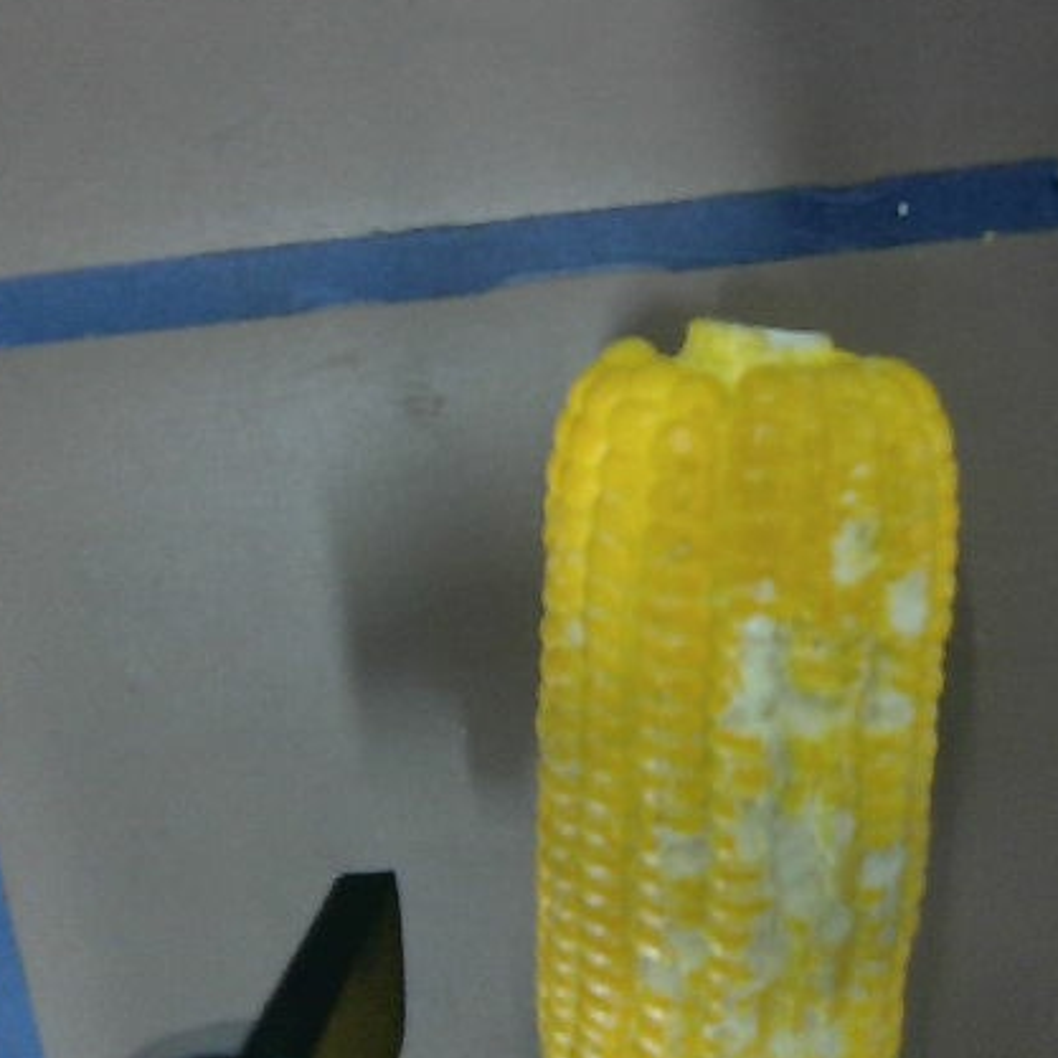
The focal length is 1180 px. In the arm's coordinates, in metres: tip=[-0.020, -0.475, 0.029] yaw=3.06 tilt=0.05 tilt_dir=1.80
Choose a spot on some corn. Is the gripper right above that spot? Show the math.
Corn: pixel (749, 506)
Going straight down, the gripper lands at: (750, 895)
Error right in the picture: about -0.001 m
Error up in the picture: about 0.058 m
Picture right, in the arm's axes = (cos(yaw), sin(yaw)) = (cos(3.06), sin(3.06)) = (-0.997, 0.082)
Picture up, in the arm's axes = (-sin(yaw), cos(yaw)) = (-0.082, -0.997)
Move = error right * picture right + error up * picture up = -0.001 * (-0.997, 0.082) + 0.058 * (-0.082, -0.997) = (-0.004, -0.058) m
New position = tip + move = (-0.020, -0.475) + (-0.004, -0.058) = (-0.024, -0.533) m
Length of the move = sqrt((-0.004)^2 + (-0.058)^2) = 0.058 m
Lined up (within 0.02 m)? 0.058 >= 0.02, so no
